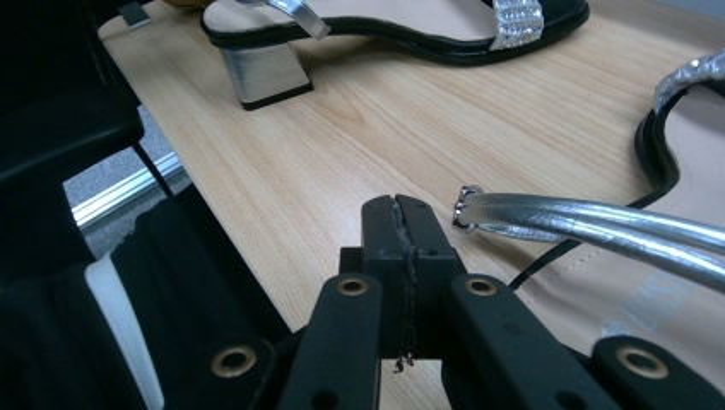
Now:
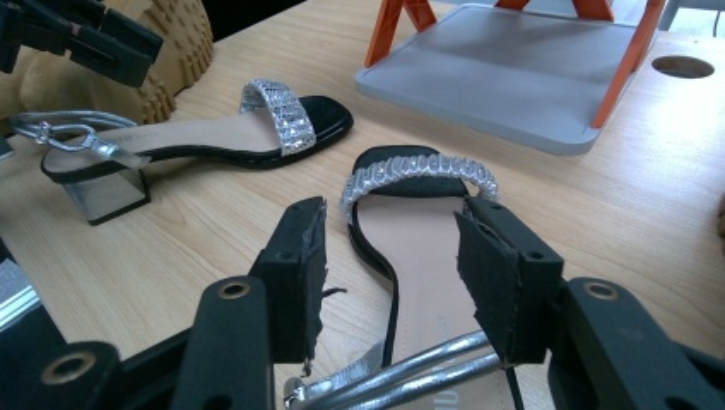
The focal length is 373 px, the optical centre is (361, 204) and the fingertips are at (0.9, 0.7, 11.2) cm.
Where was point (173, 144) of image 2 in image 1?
[355, 14]
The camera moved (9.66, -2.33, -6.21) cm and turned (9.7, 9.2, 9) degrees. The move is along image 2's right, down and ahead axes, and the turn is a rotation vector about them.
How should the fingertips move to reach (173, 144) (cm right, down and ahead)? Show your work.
Same point in image 1: (355, 14)
Lens distortion: small
Corrected for the turn = (355, 14) rotated by (-9.7, -9.2, -9) degrees = (273, 92)
Shift in x = 273 - 173 = 100 px
Pixels from centre = 273 - 361 = -88 px
Depth = (focal length * move right - pixels from centre * move ahead) / shift = (373 * 9.66 - (-88) * (-6.21)) / 100 = (3603.18 - 546.48) / 100 = 3056.7 / 100 = 30.6 cm
Right of the camera = (x - centre x) * depth / focal length = (173 - 361) * 30.6 / 373 = -15.4 cm
Down from the camera = (y - centre y) * depth / focal length = (144 - 204) * 30.6 / 373 = -4.9 cm
Offset = (right, down, depth) - fingertips = (-15.4, -4.9, 30.6) - (0.9, 0.7, 11.2) = (-16.3, -5.6, 19.4) cm
Would the fingertips close on that exact spot? no
